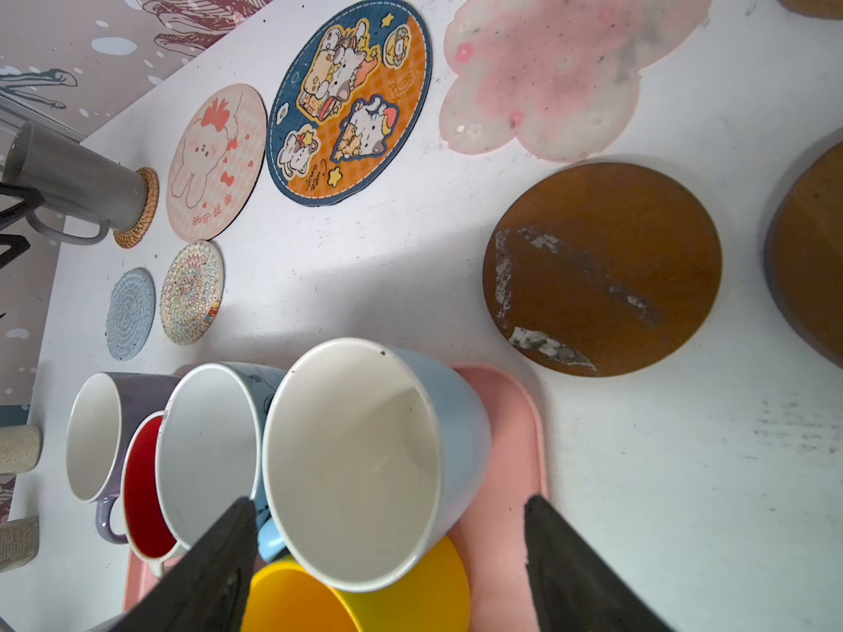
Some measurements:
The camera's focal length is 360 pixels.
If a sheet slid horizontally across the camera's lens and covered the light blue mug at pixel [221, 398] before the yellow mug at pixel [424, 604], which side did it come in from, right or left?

left

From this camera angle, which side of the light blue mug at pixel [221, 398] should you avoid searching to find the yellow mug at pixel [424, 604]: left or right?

left

